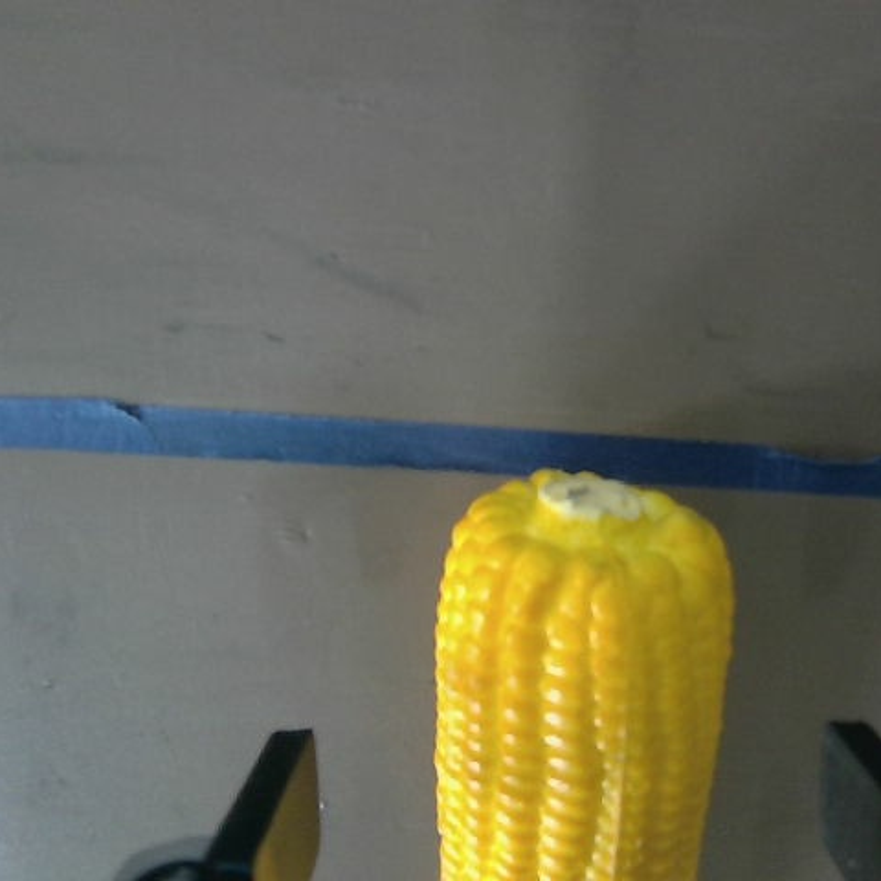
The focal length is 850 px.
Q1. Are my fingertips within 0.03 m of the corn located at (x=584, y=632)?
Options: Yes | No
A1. No

